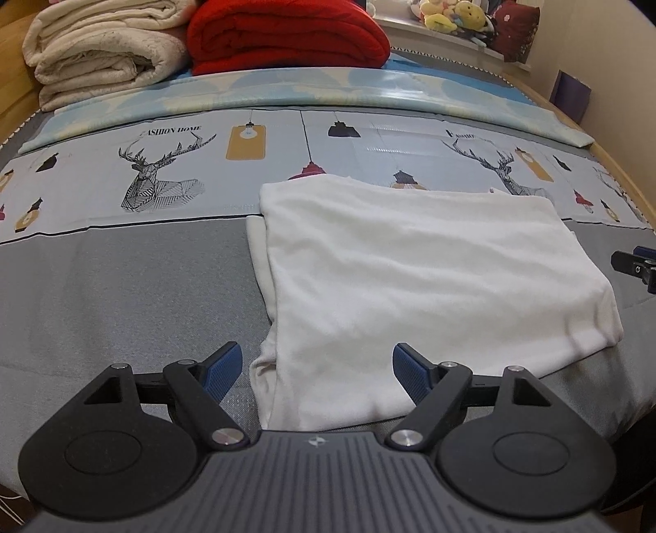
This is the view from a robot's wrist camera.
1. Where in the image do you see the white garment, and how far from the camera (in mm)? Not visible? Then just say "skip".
(x=409, y=271), 298mm
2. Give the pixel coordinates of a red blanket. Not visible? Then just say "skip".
(x=286, y=37)
